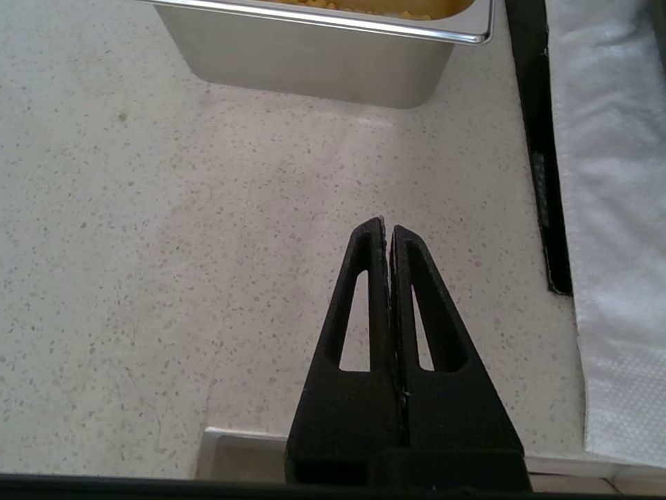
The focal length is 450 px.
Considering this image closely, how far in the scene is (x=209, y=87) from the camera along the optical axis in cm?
40.2

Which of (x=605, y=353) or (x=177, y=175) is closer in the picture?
(x=605, y=353)

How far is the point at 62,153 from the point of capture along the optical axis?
1.226 ft

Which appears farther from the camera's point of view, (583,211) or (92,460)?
(583,211)

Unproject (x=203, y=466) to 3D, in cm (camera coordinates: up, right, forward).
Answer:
(-12.7, -7.6, 26.3)

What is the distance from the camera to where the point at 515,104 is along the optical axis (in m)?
0.39

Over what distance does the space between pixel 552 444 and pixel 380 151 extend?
0.784 ft

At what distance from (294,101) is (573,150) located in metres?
0.23

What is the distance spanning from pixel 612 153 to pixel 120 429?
1.314ft

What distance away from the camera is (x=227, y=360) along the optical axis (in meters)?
0.29

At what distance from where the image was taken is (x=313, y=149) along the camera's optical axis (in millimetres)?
368

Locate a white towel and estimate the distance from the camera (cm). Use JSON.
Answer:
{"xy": [642, 278], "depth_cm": 30.0}

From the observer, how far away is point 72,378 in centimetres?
28.8

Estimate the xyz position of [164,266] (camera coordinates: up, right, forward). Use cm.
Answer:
(-1.2, -12.0, 32.3)

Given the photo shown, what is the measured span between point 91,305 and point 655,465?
369 millimetres

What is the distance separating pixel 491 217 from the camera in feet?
1.10

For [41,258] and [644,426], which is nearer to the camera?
[644,426]

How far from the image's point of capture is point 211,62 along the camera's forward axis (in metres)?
0.37
